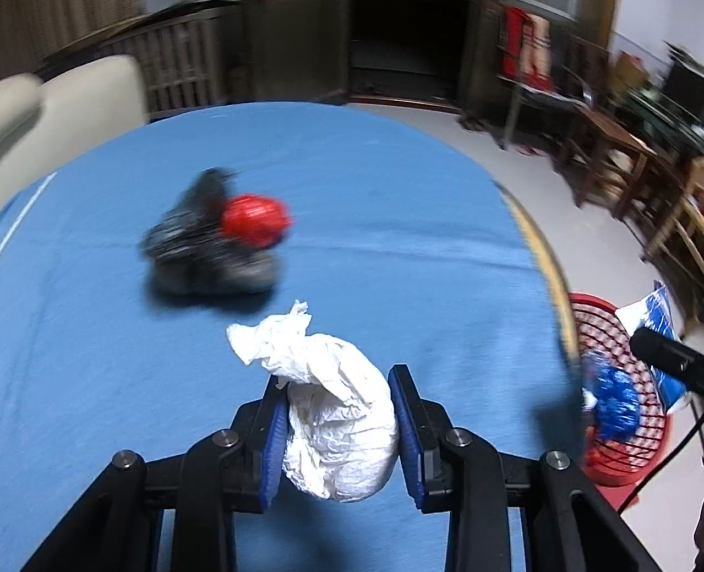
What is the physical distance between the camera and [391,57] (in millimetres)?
2939

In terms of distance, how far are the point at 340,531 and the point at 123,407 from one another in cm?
17.1

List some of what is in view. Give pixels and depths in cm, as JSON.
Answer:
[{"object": "table", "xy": [392, 218], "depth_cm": 34.0}, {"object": "tissue", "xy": [337, 433], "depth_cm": 8.9}]

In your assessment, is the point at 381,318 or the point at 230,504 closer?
the point at 230,504

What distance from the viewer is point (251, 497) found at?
0.062m

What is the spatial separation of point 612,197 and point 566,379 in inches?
82.02

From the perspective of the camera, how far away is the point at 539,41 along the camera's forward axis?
1.539 m

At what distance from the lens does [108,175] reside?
410mm

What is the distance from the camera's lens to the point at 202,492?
0.179 ft

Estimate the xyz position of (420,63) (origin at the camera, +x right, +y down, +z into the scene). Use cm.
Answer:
(74.8, -232.8, 293.8)

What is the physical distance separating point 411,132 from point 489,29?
211.1 centimetres

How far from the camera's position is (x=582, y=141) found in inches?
59.62

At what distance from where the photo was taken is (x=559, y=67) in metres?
1.679

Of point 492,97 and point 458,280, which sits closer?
point 458,280

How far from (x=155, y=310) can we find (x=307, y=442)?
0.717 ft

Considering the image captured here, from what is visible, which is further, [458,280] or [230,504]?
[458,280]

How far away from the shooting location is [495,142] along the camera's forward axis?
1.925m

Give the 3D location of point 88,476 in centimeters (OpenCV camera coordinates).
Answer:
(-17.8, 13.1, 15.1)
